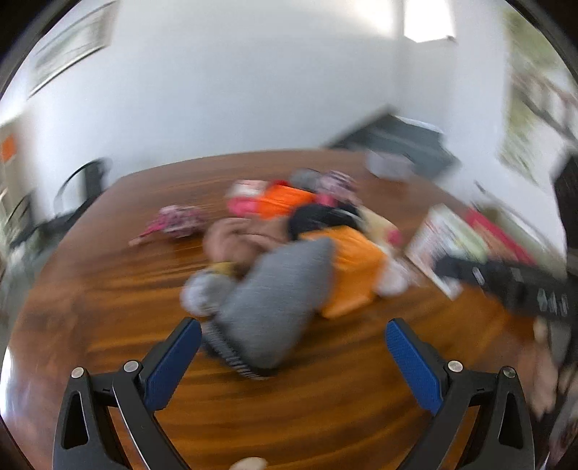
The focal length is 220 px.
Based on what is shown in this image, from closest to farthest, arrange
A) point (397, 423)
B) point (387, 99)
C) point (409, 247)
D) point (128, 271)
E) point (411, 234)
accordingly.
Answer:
point (397, 423) < point (128, 271) < point (409, 247) < point (411, 234) < point (387, 99)

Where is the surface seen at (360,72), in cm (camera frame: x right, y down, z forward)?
(61.7, -163.5, 142.1)

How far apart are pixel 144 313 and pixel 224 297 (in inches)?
3.64

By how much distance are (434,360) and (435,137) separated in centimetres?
193.1

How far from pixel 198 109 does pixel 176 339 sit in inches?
76.29

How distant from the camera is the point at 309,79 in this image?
1430 mm

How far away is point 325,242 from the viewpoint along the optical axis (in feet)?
0.47

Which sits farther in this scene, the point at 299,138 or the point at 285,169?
the point at 299,138

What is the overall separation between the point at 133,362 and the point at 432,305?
245 millimetres

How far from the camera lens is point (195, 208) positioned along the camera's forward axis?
0.28 meters

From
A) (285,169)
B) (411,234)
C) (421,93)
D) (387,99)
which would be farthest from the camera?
(387,99)

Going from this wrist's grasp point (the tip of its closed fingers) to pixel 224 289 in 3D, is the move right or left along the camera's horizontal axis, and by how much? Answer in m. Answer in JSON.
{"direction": "left", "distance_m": 0.054}

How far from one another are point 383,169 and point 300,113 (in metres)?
1.49

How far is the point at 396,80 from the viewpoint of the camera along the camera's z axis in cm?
148.4

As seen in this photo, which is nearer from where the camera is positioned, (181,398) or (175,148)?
(181,398)

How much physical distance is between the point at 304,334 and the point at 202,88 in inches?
76.27

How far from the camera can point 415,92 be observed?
1386mm

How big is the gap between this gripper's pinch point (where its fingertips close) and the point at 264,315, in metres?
0.02

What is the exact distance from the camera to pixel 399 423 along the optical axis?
0.355ft

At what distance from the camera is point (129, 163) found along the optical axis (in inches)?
58.74

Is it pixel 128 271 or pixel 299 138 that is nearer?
pixel 128 271

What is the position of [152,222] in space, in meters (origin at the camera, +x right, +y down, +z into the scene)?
(-0.228, -0.052, 0.311)

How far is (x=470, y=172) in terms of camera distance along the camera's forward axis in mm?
1048

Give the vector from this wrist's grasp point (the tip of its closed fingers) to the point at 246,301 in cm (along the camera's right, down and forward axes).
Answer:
(-2.9, -0.4, 0.9)

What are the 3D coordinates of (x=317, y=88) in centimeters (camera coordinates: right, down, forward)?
(22.0, -141.4, 149.2)

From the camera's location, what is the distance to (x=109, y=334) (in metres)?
0.15

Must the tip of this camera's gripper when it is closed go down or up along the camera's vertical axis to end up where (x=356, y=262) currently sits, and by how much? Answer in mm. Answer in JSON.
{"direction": "up", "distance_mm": 29}
